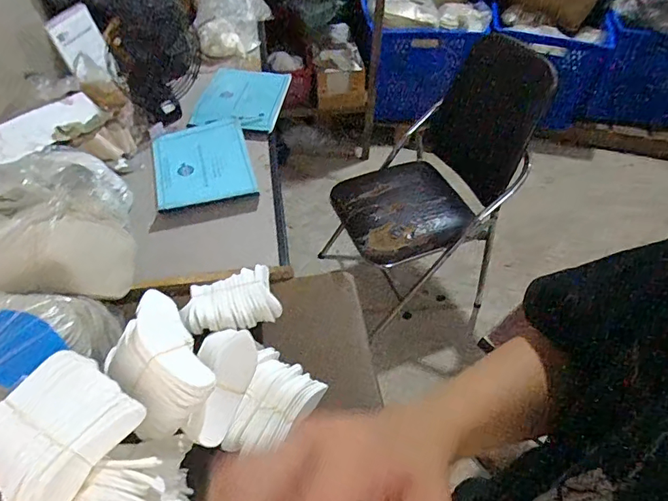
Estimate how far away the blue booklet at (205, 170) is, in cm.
103.5
